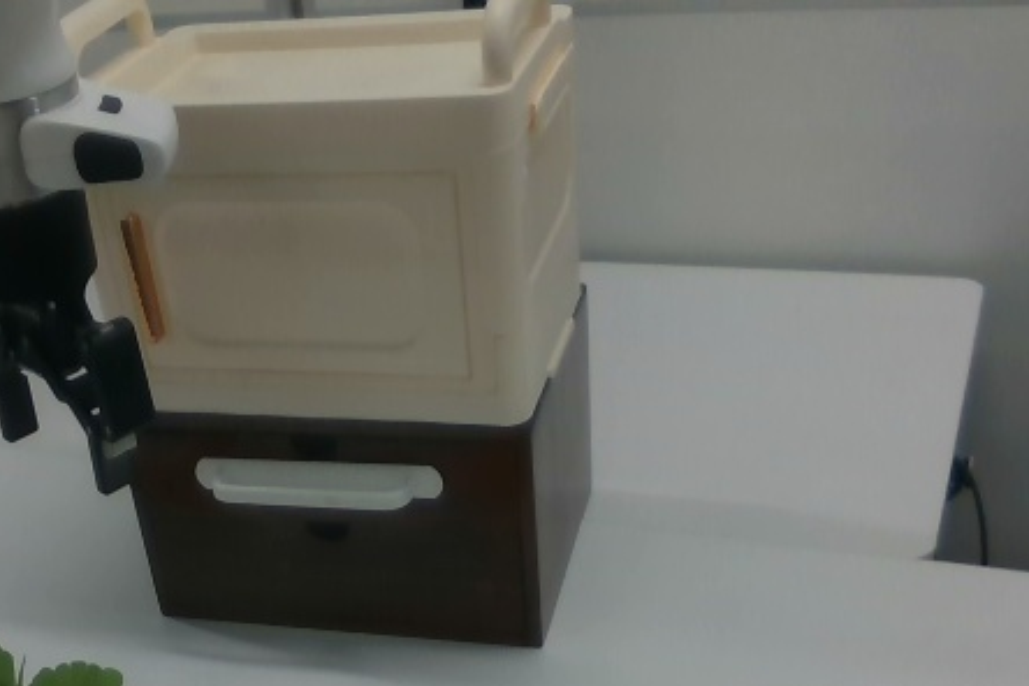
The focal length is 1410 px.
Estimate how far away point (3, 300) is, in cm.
71.3
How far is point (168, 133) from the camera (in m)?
0.69
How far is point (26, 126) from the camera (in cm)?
66.1
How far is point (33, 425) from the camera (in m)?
0.84
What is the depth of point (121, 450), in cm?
76.2
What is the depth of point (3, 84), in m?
0.65
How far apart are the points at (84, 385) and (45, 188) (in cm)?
10.5
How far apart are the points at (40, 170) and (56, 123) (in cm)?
2.3
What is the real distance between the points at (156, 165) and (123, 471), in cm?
17.1
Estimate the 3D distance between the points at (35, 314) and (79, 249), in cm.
4.3
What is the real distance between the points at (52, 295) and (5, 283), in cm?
2.4
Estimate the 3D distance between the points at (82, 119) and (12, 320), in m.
0.13
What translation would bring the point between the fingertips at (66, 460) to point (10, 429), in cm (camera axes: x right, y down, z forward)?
-3.6, -1.9, 1.8
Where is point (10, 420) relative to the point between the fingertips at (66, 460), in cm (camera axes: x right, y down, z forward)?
-3.6, -2.4, 1.6
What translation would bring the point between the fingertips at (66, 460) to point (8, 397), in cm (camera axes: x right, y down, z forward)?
-3.5, -3.7, 0.9
